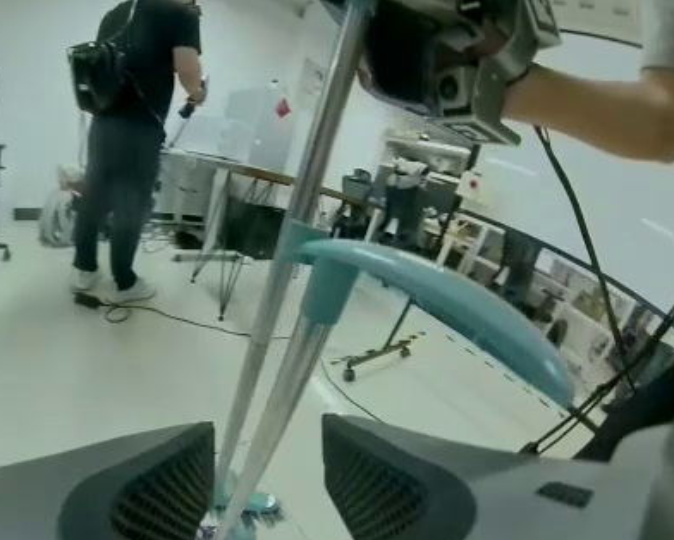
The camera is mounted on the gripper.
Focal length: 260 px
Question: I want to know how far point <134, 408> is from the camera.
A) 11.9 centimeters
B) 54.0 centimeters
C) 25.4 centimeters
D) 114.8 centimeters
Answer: B

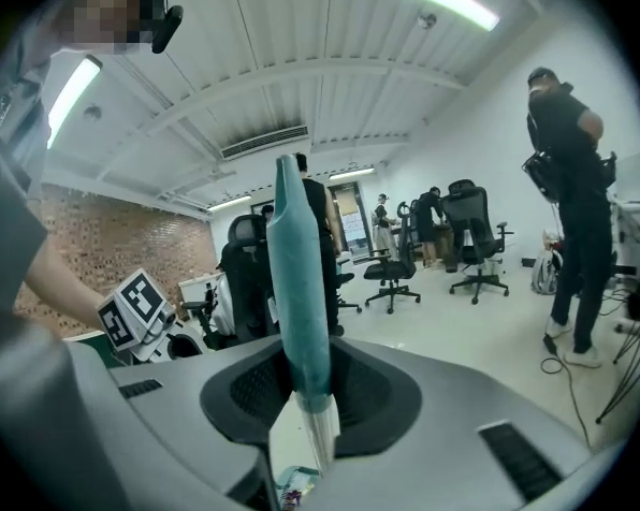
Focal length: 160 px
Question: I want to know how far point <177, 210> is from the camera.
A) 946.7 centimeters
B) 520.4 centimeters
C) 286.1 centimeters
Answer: C

